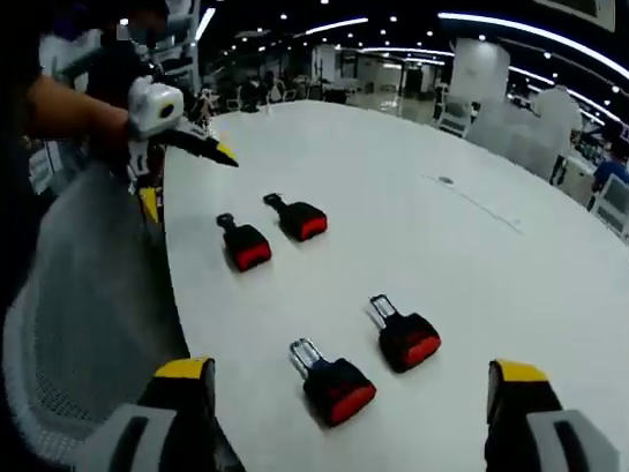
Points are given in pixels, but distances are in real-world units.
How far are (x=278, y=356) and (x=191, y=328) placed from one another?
11.1 centimetres

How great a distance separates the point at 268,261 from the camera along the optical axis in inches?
12.54

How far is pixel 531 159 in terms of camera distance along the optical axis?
2.340 ft

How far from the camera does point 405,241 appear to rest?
33.5cm

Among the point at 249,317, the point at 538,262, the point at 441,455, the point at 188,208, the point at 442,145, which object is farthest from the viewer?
the point at 442,145

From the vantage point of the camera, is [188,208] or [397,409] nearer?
[397,409]

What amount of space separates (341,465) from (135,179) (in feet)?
1.264

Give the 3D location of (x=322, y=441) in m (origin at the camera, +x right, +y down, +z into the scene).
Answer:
(0.002, 0.164, 0.145)

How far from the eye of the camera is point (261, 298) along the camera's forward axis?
27.0 centimetres

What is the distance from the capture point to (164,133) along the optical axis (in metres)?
0.280

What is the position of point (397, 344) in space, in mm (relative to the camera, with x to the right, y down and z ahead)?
(72, 95, 191)

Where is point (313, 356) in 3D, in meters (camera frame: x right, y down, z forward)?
(-0.003, 0.112, 0.211)

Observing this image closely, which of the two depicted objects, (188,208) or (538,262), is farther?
(188,208)

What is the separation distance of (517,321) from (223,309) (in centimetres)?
35.6

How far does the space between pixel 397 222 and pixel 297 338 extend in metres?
0.246

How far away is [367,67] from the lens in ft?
13.973

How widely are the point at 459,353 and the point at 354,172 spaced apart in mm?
435

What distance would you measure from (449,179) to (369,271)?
387 mm

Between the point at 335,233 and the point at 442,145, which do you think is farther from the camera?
the point at 442,145

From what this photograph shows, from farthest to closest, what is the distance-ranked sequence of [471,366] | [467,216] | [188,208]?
[188,208] → [467,216] → [471,366]

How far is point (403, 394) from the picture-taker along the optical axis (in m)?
0.172

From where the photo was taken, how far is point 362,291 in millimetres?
270

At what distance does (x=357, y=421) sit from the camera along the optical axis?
0.515 feet
